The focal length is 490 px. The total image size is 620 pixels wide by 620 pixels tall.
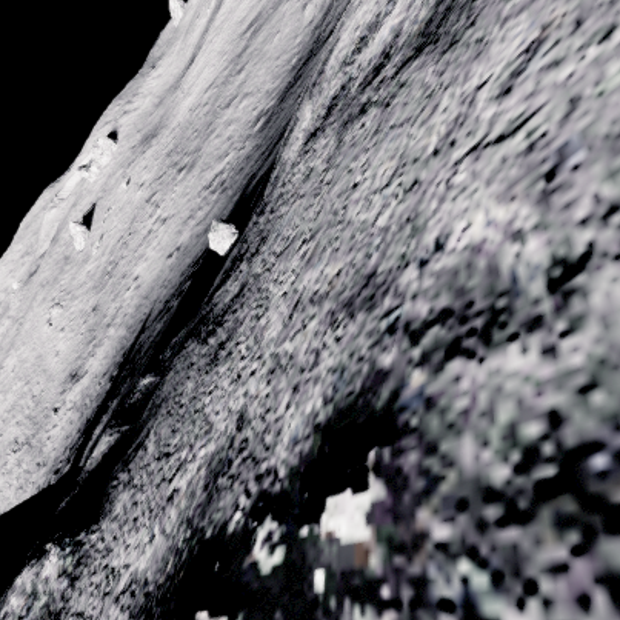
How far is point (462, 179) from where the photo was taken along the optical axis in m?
1.12

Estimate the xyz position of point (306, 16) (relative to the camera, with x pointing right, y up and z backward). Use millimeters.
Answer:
(-165, 17291, -29455)

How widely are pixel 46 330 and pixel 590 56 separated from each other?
6119 cm

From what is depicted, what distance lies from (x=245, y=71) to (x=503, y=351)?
39.2m

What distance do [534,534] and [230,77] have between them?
139ft

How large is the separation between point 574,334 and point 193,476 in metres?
1.47

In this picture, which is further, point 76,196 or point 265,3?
point 76,196

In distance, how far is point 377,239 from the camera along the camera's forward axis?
1.38 metres

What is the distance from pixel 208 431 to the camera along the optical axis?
188cm

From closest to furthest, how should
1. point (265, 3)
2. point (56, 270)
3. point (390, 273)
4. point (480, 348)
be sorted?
1. point (480, 348)
2. point (390, 273)
3. point (265, 3)
4. point (56, 270)

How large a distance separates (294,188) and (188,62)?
200ft

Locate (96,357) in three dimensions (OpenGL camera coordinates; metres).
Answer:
(-15.73, -3.54, -36.56)

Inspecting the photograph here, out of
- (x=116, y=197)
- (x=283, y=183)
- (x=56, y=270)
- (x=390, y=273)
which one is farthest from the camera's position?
(x=56, y=270)

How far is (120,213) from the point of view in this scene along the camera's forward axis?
165 feet

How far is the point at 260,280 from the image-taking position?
2258mm

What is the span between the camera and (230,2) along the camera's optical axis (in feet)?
162

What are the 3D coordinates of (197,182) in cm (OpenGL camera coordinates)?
(-748, 850, -3328)

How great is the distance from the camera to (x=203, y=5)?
6210cm

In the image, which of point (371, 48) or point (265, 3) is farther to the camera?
point (265, 3)

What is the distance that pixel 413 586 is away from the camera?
726mm

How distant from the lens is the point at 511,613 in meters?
0.58

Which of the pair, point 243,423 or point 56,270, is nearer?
point 243,423

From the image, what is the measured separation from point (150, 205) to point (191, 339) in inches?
1651
